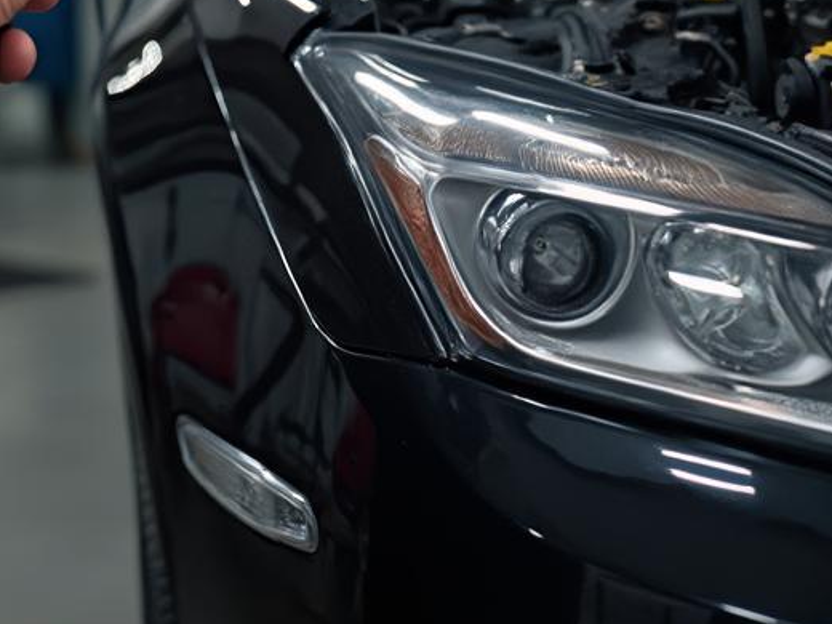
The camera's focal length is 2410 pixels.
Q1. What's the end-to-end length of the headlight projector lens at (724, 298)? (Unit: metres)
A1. 0.10 m.

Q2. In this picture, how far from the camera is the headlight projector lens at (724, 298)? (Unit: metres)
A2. 1.30 m.

